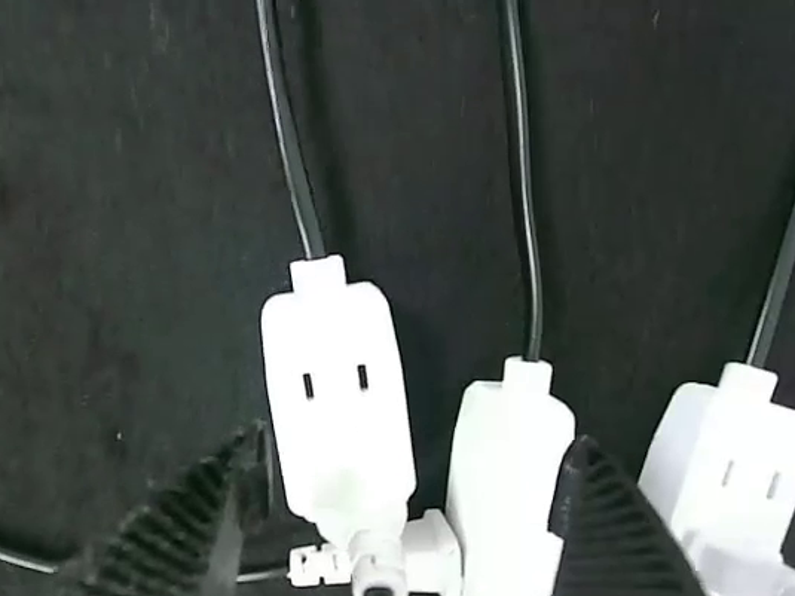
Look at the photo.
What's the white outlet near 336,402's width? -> Roughly 2.8 centimetres.
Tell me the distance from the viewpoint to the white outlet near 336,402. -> Roughly 13.9 centimetres.
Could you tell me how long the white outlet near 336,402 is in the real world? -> Roughly 5.8 centimetres.
